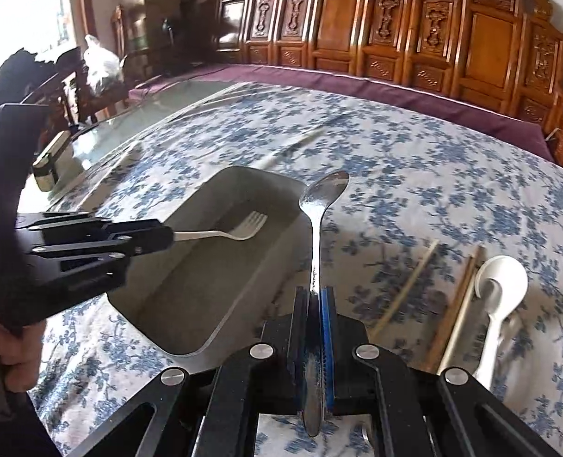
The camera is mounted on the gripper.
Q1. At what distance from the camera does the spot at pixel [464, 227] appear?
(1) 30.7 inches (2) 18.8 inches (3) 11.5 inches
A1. (3)

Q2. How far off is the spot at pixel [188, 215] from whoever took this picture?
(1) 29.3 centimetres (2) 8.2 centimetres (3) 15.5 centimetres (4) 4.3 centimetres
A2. (1)

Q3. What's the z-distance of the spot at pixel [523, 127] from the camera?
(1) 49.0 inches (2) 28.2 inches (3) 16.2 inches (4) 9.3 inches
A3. (2)

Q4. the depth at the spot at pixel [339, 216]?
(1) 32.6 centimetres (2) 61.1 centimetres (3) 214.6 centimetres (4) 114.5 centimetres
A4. (1)

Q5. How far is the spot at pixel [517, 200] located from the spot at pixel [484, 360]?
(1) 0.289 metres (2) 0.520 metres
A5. (1)

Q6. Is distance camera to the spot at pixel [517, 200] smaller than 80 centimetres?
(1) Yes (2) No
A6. (1)

